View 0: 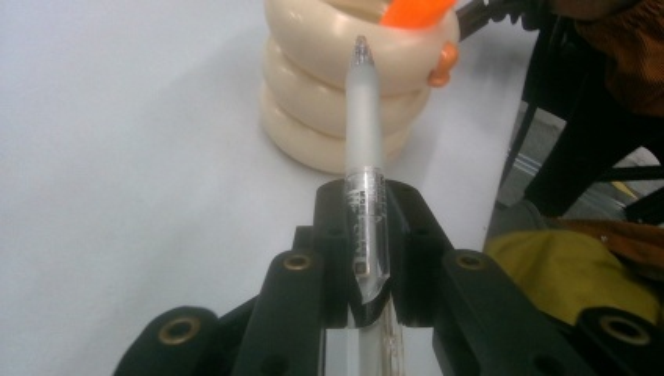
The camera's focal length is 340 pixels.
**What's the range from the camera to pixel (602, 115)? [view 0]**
Roughly 0.408 meters.

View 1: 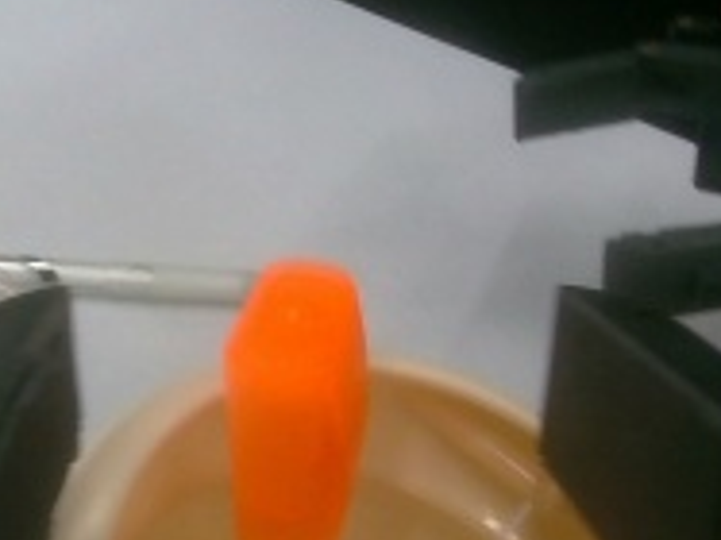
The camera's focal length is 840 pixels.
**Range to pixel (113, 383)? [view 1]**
Roughly 0.243 meters.

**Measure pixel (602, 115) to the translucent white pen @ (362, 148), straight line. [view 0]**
Roughly 0.433 meters.

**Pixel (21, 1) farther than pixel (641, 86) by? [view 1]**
Roughly 0.109 meters.

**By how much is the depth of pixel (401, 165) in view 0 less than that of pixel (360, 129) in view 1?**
0.154 meters.

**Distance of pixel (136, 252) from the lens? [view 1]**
Roughly 0.289 meters.

